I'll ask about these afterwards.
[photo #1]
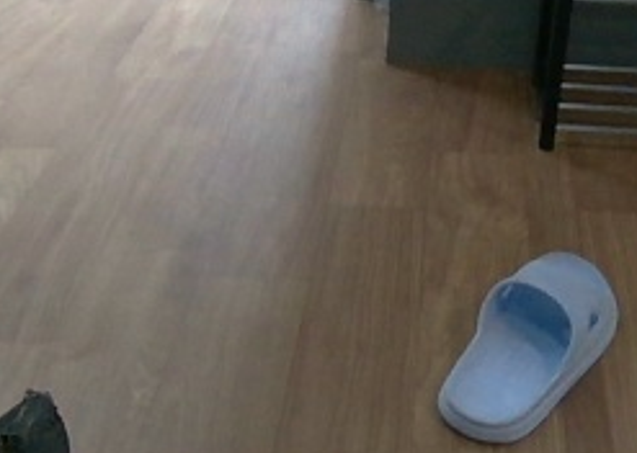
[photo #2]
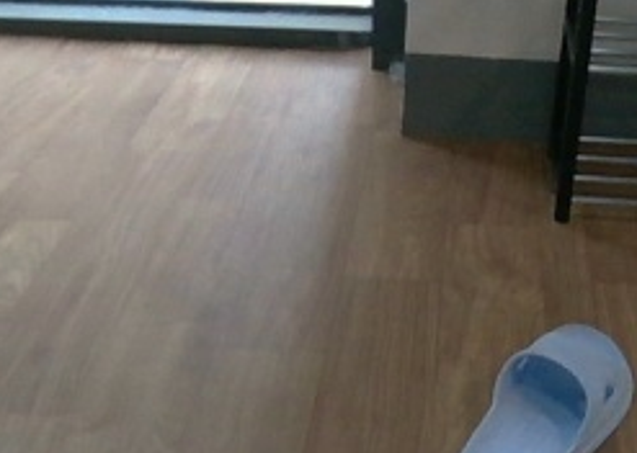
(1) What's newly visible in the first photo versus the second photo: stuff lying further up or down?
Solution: down
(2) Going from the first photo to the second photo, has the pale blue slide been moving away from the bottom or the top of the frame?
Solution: the top
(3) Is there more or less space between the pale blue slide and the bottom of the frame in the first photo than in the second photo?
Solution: more
